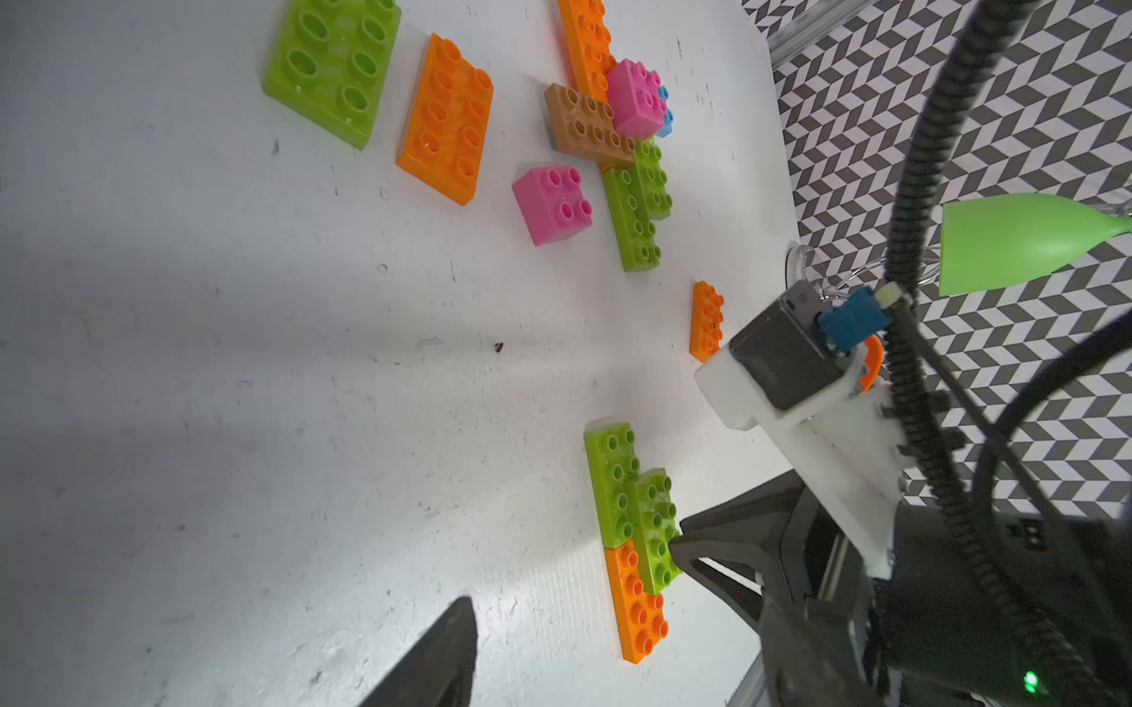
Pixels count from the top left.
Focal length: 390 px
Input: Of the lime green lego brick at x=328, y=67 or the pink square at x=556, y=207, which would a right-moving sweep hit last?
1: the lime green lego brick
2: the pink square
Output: 2: the pink square
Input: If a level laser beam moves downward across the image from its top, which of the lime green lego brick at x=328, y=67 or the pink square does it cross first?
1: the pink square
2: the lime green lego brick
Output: 2: the lime green lego brick
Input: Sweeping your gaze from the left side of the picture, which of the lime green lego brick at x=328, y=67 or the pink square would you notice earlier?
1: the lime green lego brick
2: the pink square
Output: 1: the lime green lego brick
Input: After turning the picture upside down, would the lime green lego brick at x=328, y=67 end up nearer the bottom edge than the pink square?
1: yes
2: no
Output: 1: yes
